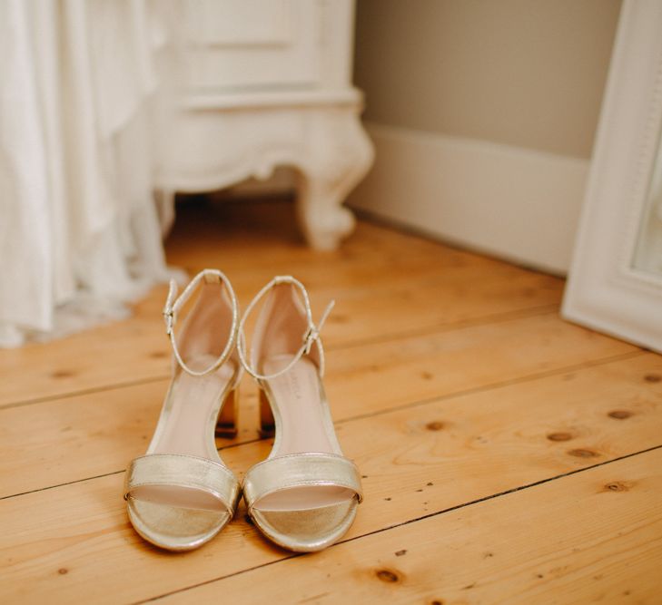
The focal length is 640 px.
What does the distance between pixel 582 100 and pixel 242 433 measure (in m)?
1.01

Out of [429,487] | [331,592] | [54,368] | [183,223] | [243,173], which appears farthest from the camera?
[183,223]

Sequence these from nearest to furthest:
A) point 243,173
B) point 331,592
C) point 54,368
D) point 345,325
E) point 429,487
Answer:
point 331,592 → point 429,487 → point 54,368 → point 345,325 → point 243,173

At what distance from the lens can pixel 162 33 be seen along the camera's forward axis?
1171 millimetres

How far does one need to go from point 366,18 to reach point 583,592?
169 cm

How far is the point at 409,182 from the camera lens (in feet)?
5.77

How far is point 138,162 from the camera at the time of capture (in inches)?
47.5

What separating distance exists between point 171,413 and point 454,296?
0.74m

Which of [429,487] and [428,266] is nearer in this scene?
[429,487]

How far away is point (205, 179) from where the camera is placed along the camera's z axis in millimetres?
1332

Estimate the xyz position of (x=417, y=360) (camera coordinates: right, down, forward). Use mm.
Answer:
(139, 93, 1030)

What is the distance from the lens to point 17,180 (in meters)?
0.95

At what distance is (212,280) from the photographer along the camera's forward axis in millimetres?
774

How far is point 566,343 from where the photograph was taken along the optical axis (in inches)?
43.5

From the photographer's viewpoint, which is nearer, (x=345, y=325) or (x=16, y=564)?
(x=16, y=564)

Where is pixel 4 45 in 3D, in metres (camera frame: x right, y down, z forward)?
(-0.47, -0.37, 0.92)

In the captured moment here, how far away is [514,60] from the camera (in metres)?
1.45

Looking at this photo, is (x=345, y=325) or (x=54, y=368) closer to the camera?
(x=54, y=368)

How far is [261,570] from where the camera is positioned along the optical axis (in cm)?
59

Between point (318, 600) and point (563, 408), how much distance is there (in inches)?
19.2

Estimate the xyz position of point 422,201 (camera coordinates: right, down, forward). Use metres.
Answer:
(0.25, -0.27, 1.73)

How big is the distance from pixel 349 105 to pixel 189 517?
1.05m

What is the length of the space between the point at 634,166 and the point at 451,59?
27.1 inches
